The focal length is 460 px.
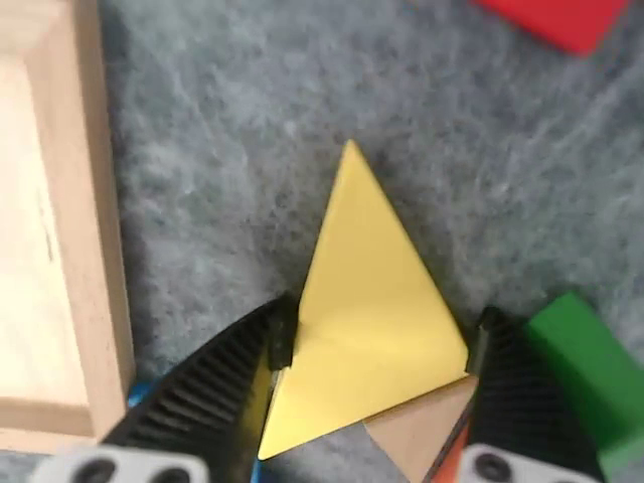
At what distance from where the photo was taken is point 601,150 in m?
0.092

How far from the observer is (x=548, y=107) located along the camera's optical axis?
0.089m

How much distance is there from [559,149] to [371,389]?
7.2 centimetres

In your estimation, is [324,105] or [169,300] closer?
[324,105]

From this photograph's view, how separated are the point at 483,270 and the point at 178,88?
0.256 ft

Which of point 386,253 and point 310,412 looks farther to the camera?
point 310,412

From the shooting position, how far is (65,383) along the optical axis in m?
0.131

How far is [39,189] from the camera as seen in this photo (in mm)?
101

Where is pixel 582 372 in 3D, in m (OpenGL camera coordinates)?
(0.055, -0.028, -0.095)

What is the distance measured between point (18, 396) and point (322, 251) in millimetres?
105

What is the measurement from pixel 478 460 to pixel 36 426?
12.1cm

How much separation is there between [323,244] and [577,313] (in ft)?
0.194

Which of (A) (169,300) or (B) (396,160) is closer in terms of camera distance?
(B) (396,160)

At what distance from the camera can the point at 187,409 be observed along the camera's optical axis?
0.278 ft

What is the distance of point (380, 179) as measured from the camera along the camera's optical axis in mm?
98

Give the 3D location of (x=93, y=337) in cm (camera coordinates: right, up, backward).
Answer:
(-5.4, -2.5, -11.1)

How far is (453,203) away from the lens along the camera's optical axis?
100 millimetres

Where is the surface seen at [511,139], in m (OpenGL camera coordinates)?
(0.039, 0.019, -0.092)

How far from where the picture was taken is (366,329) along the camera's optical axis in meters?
0.110

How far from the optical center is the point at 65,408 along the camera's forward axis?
0.439 feet

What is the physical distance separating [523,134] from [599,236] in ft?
0.102
